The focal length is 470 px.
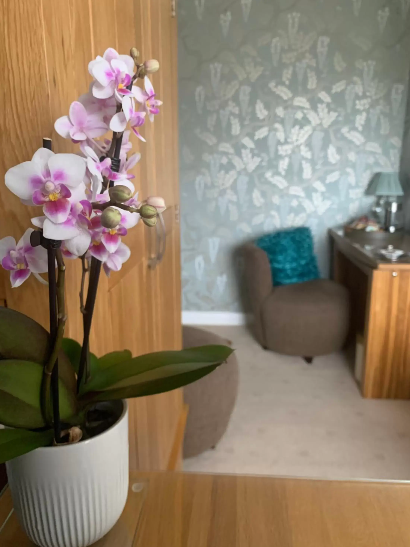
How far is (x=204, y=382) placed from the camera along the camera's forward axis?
1.92 m

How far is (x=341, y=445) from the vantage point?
214 cm

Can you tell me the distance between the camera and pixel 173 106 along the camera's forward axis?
5.07 ft

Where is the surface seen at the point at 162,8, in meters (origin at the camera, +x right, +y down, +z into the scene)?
(-0.12, -0.73, 1.28)

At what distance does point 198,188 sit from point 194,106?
0.57 metres

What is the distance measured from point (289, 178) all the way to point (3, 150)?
9.64ft

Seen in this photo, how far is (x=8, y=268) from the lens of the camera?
47 centimetres

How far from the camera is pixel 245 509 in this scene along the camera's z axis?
2.09ft

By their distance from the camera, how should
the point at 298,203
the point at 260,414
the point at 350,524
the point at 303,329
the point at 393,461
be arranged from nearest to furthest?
1. the point at 350,524
2. the point at 393,461
3. the point at 260,414
4. the point at 303,329
5. the point at 298,203

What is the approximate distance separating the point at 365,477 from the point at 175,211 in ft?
4.30

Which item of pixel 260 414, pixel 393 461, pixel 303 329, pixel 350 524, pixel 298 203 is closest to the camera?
pixel 350 524

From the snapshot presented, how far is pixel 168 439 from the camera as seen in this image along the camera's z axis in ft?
5.08

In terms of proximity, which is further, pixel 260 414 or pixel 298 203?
pixel 298 203

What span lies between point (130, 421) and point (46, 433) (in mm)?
557

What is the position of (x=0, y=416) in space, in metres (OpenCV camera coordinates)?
(-0.20, 0.14, 0.47)

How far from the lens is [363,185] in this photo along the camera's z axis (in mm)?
3329

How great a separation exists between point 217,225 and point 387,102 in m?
1.44

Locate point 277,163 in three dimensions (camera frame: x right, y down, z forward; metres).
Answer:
(0.52, -0.79, 3.33)

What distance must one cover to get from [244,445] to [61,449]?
1785 mm

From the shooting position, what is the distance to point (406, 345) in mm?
2458

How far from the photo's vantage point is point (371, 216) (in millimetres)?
3357

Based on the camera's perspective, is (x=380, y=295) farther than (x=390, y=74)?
No

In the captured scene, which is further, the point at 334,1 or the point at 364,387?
the point at 334,1
